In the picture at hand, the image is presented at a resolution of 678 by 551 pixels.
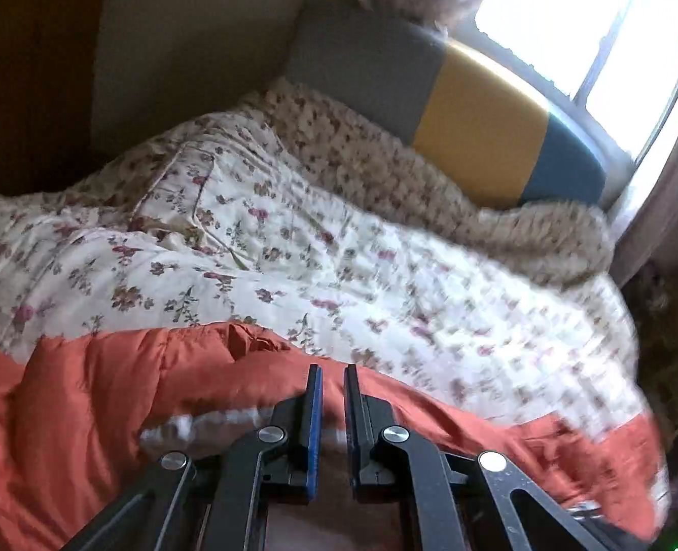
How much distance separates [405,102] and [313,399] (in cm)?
78.1

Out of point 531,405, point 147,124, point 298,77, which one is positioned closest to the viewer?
point 531,405

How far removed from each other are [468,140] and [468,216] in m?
0.212

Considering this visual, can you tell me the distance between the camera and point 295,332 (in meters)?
0.248

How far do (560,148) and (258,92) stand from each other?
2.898 feet

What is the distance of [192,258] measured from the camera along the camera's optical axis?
289 mm

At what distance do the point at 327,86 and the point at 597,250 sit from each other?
38.96 inches

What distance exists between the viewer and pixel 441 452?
6.7 cm

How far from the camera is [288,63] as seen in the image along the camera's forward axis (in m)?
0.642

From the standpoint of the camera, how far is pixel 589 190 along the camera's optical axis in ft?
2.651

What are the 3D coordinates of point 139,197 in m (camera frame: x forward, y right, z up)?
(0.342, -0.260, 0.107)

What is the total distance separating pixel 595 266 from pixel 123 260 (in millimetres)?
1213

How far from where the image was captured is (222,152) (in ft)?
1.474

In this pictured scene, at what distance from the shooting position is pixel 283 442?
0.227ft

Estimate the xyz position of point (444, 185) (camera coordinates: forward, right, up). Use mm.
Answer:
(717, 259, 223)

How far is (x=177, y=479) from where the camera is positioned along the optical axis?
5.3cm

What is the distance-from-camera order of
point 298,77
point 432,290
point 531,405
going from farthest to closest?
point 298,77 → point 432,290 → point 531,405

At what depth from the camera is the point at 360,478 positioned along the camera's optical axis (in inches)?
2.44

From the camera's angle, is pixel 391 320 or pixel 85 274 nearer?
pixel 85 274

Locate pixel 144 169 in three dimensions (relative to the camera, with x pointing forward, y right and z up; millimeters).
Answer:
(436, -328, 186)

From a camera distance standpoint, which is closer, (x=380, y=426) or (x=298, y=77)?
(x=380, y=426)

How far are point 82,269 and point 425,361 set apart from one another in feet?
1.064

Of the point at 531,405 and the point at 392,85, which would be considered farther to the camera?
the point at 392,85
